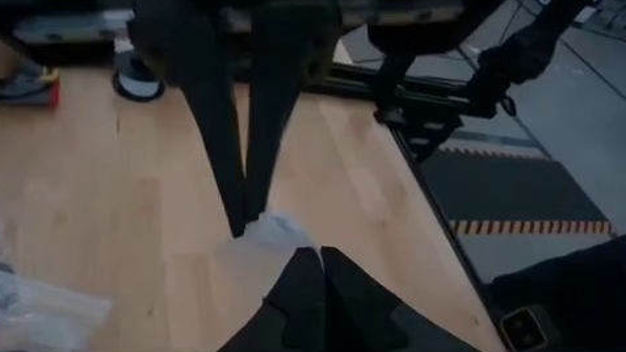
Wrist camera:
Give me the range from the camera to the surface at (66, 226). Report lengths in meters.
0.386
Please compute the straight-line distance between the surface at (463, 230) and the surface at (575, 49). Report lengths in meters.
3.378
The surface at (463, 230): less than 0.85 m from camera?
Nope.
